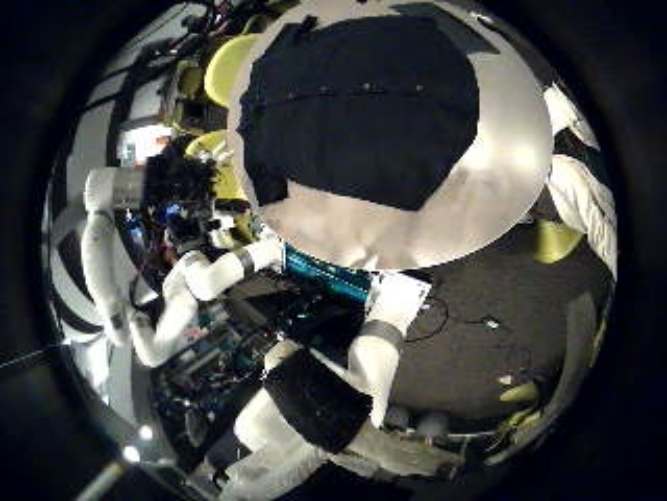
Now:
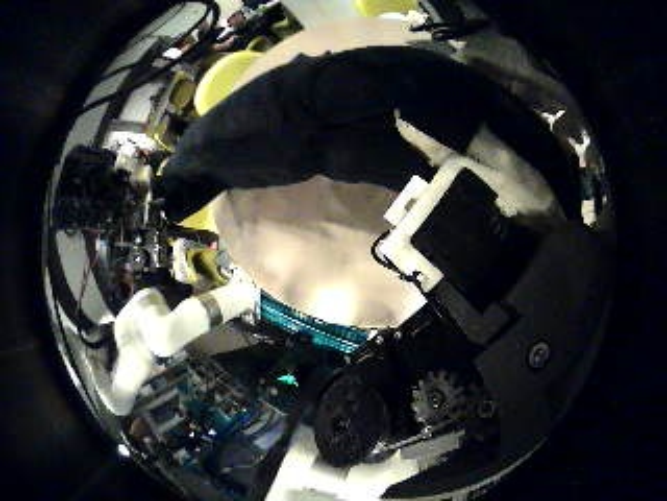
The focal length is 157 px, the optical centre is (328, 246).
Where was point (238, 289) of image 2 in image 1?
[266, 243]
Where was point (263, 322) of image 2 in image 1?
[288, 271]
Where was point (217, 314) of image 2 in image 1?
[250, 263]
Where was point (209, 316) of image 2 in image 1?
[243, 265]
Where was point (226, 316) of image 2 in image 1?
[257, 265]
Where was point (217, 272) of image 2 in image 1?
[252, 236]
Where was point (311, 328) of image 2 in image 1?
[326, 274]
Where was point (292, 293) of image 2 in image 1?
[307, 242]
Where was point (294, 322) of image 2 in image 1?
[313, 269]
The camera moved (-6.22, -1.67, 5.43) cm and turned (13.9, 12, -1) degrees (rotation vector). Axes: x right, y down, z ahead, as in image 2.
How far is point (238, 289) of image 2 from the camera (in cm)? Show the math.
Same point in image 1: (266, 243)
Lens distortion: too large to triangulate
Estimated depth ≈ 40.7 cm
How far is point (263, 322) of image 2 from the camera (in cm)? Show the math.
Same point in image 1: (288, 271)
Lens distortion: too large to triangulate
Estimated depth ≈ 45.0 cm
